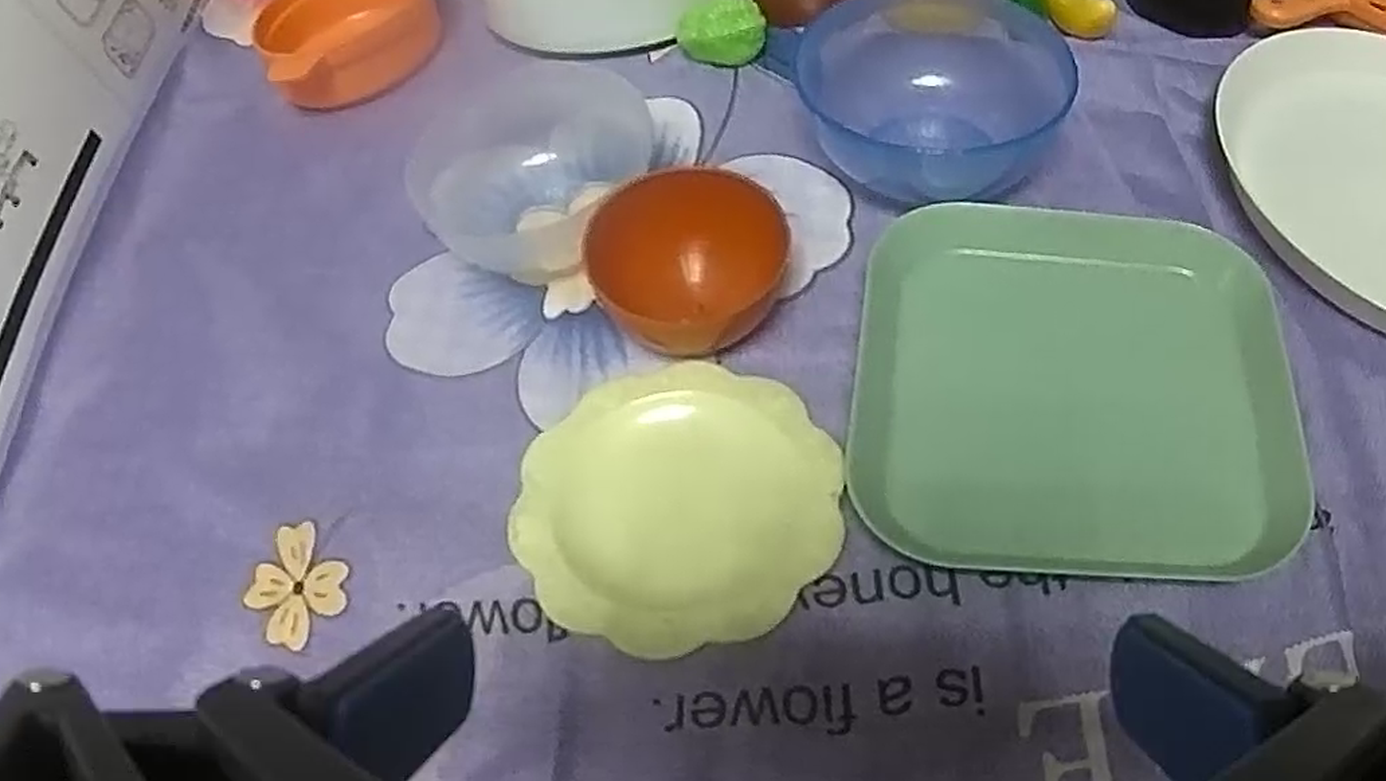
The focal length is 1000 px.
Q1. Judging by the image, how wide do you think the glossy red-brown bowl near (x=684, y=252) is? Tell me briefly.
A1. Around 63 mm, I'd say.

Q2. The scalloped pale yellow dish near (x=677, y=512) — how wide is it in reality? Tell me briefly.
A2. About 99 mm, judging by the image.

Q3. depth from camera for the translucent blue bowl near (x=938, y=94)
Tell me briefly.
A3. Approximately 397 mm.

